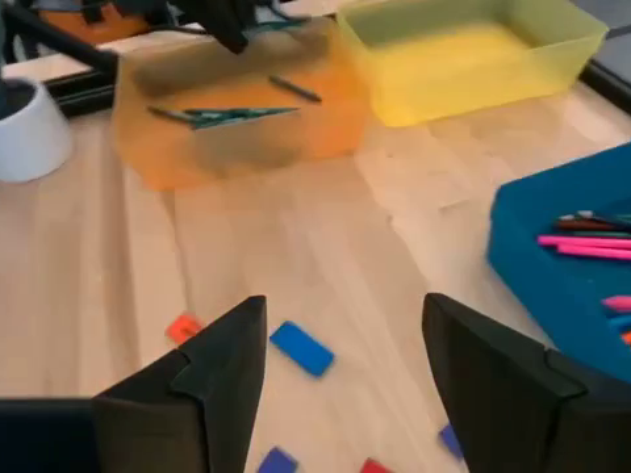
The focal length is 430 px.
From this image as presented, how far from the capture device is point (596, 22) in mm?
458

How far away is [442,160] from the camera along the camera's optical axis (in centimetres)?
43.8

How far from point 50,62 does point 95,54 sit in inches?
6.57

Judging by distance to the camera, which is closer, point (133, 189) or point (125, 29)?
point (133, 189)

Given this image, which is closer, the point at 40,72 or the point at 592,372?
the point at 592,372

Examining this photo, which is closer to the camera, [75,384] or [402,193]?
[75,384]

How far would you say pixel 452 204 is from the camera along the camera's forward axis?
0.400m

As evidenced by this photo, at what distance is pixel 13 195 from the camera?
17.44 inches

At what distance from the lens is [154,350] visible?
0.322 metres

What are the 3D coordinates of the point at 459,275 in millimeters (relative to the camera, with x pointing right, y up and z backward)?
(118, -32, -351)

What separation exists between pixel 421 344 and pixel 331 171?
0.659 ft

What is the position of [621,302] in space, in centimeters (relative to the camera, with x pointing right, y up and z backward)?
(22.1, -4.8, -31.1)

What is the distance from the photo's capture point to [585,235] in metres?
0.362

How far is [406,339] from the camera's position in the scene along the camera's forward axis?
0.318 meters

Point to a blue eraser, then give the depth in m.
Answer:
(301, 348), 0.312 m

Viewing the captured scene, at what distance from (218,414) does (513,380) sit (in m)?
0.047

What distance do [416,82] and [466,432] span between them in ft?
1.346

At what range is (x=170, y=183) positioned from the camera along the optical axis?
0.428 m
